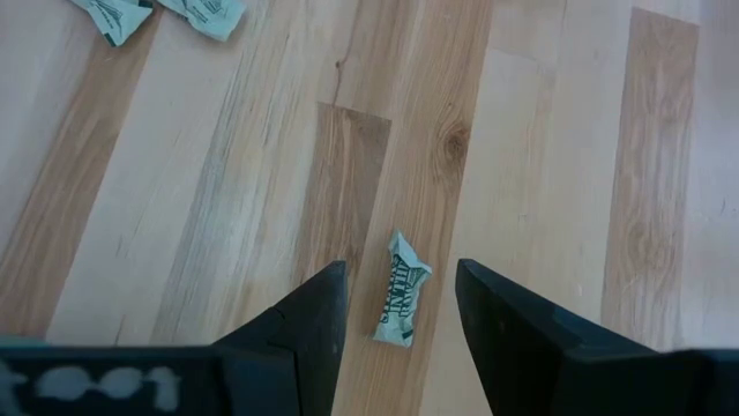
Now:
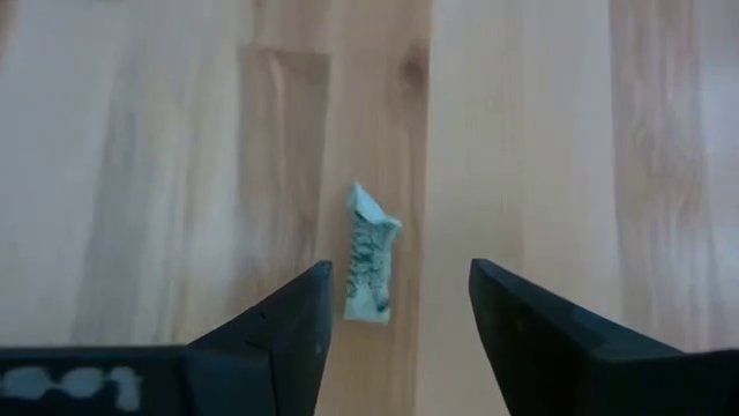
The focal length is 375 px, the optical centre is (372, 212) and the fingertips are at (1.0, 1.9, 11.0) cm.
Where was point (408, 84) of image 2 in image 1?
[449, 155]
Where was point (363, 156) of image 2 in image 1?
[405, 209]
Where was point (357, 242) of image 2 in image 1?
[394, 279]
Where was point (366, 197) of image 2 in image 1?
[405, 243]
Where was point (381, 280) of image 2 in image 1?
[408, 312]
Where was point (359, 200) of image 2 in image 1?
[400, 245]
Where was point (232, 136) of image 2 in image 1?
[304, 177]
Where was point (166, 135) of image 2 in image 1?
[251, 170]
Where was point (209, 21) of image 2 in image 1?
[299, 80]
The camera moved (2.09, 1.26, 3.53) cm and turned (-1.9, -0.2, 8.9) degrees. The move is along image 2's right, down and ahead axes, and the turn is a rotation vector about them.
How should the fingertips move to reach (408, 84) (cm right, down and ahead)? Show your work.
In image 1: (449, 155)
Lens distortion: small
Corrected for the turn = (449, 155) rotated by (1.9, 0.2, -8.9) degrees = (440, 131)
Shift in y = 131 - 84 = 47 px
Pixels from centre = 131 - 212 = -81 px
Depth = (focal length * move down - pixels from centre * move ahead) / shift = (375 * 1.26 - (-81) * 3.53) / 47 = (472.5 - (-285.93)) / 47 = 758.43 / 47 = 16.1 cm
Right of the camera = (x - centre x) * depth / focal length = (408 - 372) * 16.1 / 375 = 1.5 cm
Down from the camera = (y - centre y) * depth / focal length = (84 - 212) * 16.1 / 375 = -5.5 cm
Offset = (right, down, depth) - fingertips = (1.5, -5.5, 16.1) - (1.0, 1.9, 11.0) = (0.5, -7.4, 5.1) cm
Between the fingers? no
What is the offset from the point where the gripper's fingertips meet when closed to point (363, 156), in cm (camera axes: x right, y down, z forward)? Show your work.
In image 1: (405, 209)
Lens distortion: small
Corrected for the turn = (405, 209) rotated by (1.9, 0.2, -8.9) degrees = (405, 191)
Shift in x = 405 - 363 = 42 px
Pixels from centre = 405 - 372 = 33 px
Depth = (focal length * move right - pixels from centre * move ahead) / shift = (375 * 2.09 - 33 * 3.53) / 42 = (783.75 - 116.49) / 42 = 667.26 / 42 = 15.9 cm
Right of the camera = (x - centre x) * depth / focal length = (363 - 372) * 15.9 / 375 = -0.4 cm
Down from the camera = (y - centre y) * depth / focal length = (156 - 212) * 15.9 / 375 = -2.4 cm
Offset = (right, down, depth) - fingertips = (-0.4, -2.4, 15.9) - (1.0, 1.9, 11.0) = (-1.4, -4.3, 4.9) cm
Between the fingers? no
